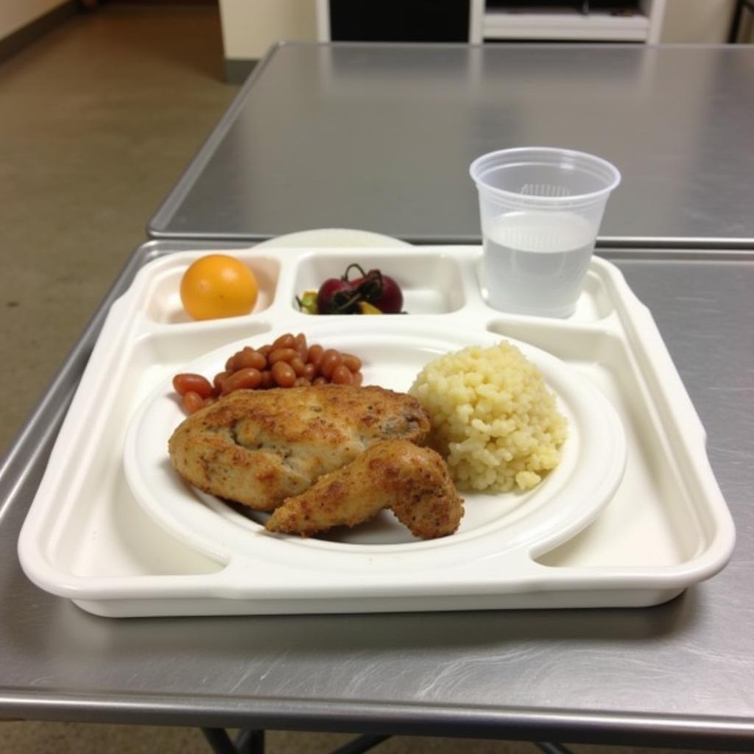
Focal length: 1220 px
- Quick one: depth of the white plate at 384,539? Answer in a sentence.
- The depth is 23.2 in.
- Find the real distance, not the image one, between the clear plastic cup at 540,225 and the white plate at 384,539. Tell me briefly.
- Roughly 9.9 in.
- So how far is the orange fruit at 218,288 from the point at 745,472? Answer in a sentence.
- My estimate is 13.1 in.
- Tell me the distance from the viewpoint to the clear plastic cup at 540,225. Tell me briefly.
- Close to 29.4 in.
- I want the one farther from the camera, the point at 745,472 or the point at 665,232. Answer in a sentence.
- The point at 665,232 is the farther one.
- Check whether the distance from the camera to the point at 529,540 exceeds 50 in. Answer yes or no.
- no
